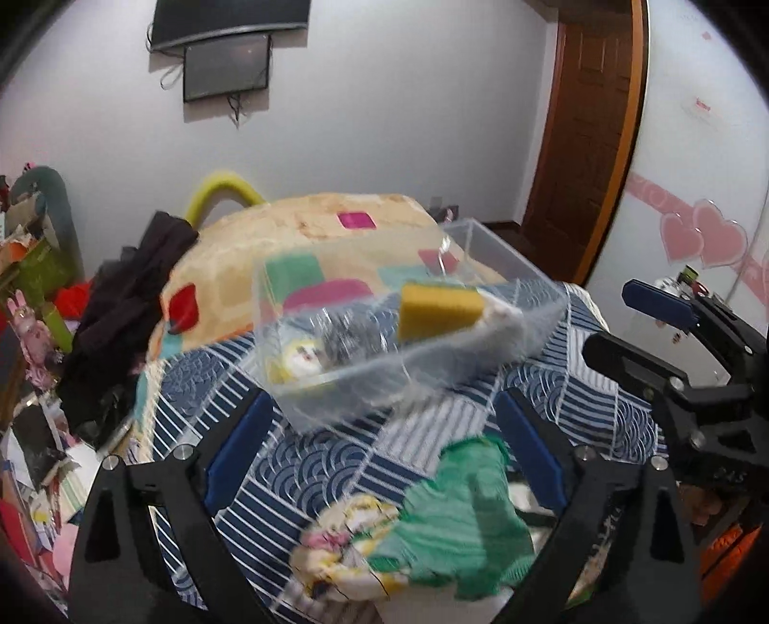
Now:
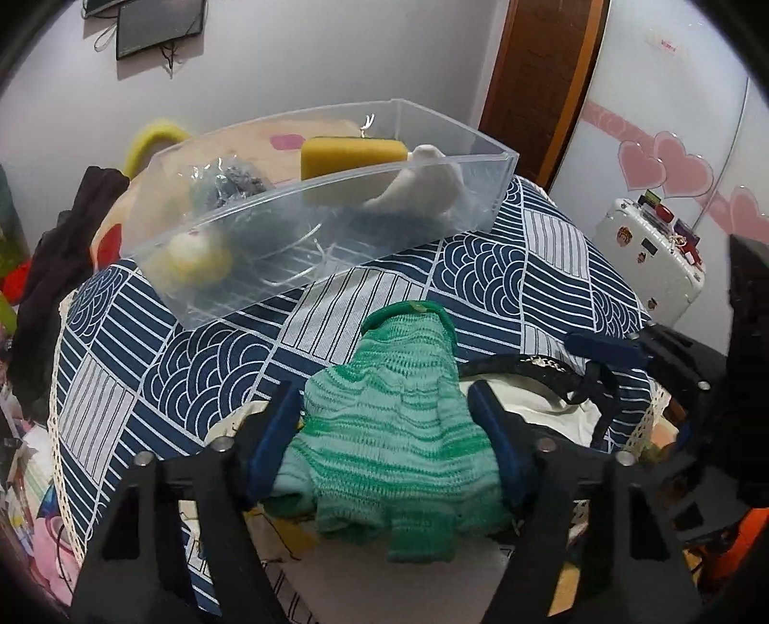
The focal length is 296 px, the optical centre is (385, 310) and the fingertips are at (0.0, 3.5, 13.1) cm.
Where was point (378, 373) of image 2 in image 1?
[457, 488]
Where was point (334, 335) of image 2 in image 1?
[417, 446]
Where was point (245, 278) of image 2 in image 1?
[348, 395]
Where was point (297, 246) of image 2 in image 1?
[389, 369]
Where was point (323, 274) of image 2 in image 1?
[409, 396]
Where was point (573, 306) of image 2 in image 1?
[599, 418]
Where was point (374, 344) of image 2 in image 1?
[453, 466]
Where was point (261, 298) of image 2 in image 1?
[359, 412]
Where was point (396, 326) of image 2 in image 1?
[469, 454]
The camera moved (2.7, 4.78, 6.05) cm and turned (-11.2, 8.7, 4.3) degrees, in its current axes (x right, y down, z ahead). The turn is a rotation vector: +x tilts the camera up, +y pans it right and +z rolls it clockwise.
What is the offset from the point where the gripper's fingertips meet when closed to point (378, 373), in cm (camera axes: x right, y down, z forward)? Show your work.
Same point in image 1: (457, 488)
Lens distortion: too large to triangulate
Estimated depth ≈ 11.1 cm
Right of the camera = (x - centre x) * depth / focal length = (378 - 385) * 11.1 / 296 = -0.3 cm
Down from the camera = (y - centre y) * depth / focal length = (373 - 310) * 11.1 / 296 = 2.4 cm
Offset = (right, down, depth) - fingertips = (-0.3, 2.4, 11.1) - (0.0, 3.5, 13.1) = (-0.3, -1.1, -2.0) cm
Between the fingers? maybe
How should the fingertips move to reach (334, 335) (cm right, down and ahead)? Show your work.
Same point in image 1: (417, 446)
Lens distortion: too large to triangulate
Estimated depth ≈ 17.1 cm
Right of the camera = (x - centre x) * depth / focal length = (334 - 385) * 17.1 / 296 = -2.9 cm
Down from the camera = (y - centre y) * depth / focal length = (335 - 310) * 17.1 / 296 = 1.4 cm
Offset = (right, down, depth) - fingertips = (-2.9, 1.4, 17.1) - (0.0, 3.5, 13.1) = (-2.9, -2.1, 4.0) cm
Between the fingers? no
